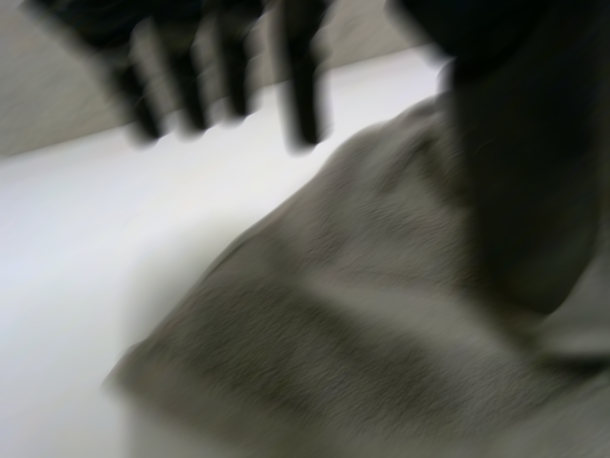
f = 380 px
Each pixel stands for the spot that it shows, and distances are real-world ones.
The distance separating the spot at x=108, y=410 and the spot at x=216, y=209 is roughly 17.8 centimetres.
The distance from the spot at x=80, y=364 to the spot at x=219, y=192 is 18.6 centimetres.
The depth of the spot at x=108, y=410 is 18.8 centimetres.
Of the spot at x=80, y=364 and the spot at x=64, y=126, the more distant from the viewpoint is the spot at x=64, y=126.
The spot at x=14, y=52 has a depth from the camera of 51.4 centimetres.
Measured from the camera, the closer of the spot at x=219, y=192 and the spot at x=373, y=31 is the spot at x=219, y=192.
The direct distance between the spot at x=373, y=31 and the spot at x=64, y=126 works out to 57.4 centimetres.
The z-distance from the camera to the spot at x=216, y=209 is 32.7 centimetres.
